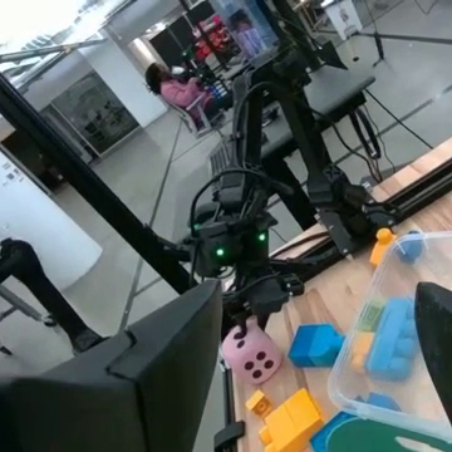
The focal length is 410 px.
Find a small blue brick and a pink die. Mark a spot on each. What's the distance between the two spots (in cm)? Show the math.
Small blue brick: pixel (319, 340), depth ≈ 67.7 cm
Pink die: pixel (251, 355), depth ≈ 70.1 cm
Offset in the image plane ≈ 11.9 cm
Depth offset = 70.1 − 67.7 = 2.4 cm
Straight-line distance = √(offset in the image plane² + depth offset²) = √(11.9² + 2.4²) = 12.1 cm
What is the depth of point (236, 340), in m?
0.73
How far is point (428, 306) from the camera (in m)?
0.10
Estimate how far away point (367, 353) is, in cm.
53.4
